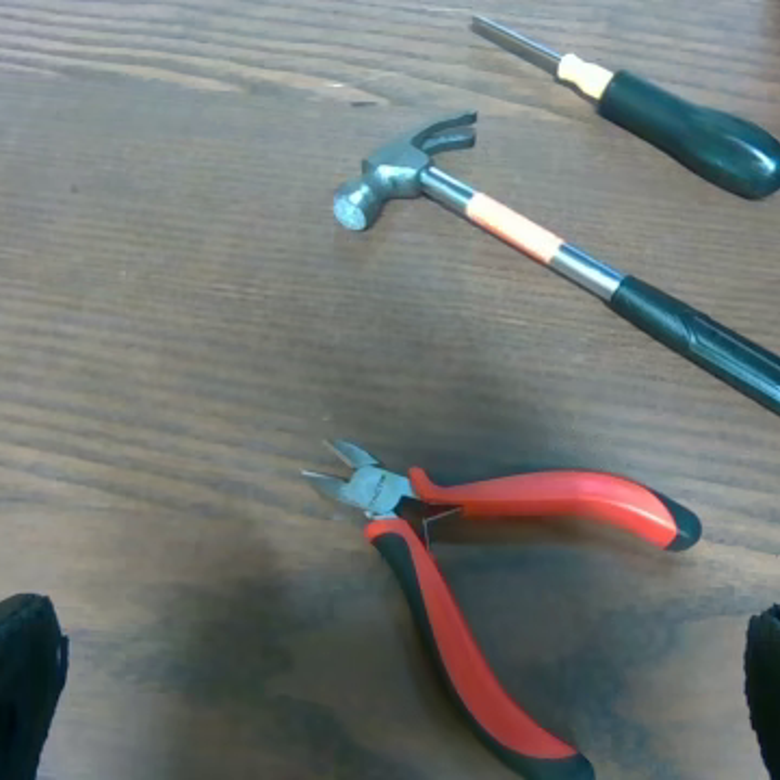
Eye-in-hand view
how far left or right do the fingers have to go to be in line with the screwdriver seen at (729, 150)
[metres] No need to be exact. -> Right 0.12 metres
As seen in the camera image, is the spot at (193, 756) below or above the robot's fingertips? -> Below
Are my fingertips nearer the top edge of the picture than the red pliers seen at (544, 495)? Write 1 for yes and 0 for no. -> 0
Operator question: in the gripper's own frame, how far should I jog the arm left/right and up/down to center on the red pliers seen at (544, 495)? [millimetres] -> Right 38 millimetres / down 38 millimetres
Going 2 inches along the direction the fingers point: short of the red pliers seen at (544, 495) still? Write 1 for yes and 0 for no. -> 1
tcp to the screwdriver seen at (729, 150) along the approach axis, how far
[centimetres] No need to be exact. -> 20 centimetres
